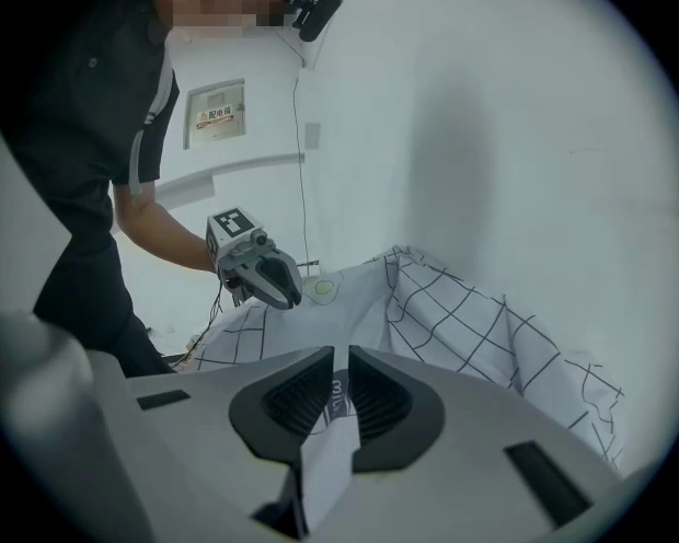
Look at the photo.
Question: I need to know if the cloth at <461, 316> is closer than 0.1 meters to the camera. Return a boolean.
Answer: False

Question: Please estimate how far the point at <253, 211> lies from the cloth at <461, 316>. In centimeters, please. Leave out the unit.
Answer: 126.1

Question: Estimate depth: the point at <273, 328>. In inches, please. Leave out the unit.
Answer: 12.0

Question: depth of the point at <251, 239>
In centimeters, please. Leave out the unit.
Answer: 26.4

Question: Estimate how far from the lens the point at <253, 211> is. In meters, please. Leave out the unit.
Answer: 1.059

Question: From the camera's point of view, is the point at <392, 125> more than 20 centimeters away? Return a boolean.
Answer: True

